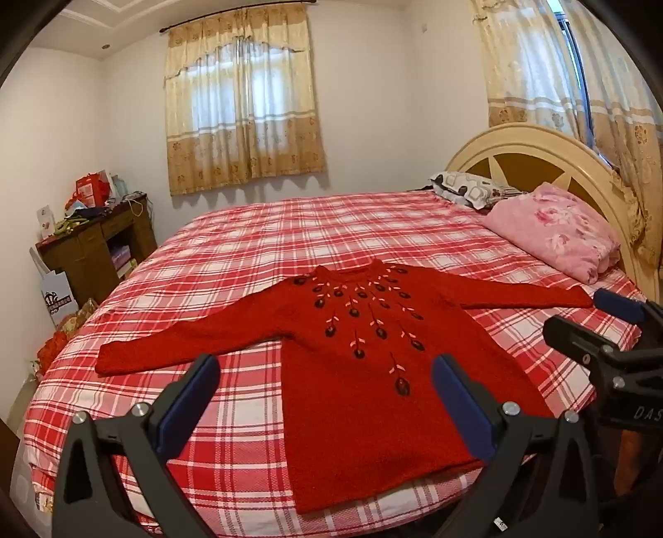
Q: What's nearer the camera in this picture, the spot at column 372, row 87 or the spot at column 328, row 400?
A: The spot at column 328, row 400
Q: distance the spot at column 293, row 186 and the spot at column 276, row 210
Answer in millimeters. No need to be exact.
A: About 1069 mm
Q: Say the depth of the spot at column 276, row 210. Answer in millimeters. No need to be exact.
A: About 1283 mm
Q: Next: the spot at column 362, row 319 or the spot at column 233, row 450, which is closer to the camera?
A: The spot at column 233, row 450
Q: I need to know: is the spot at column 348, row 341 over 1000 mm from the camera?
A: No
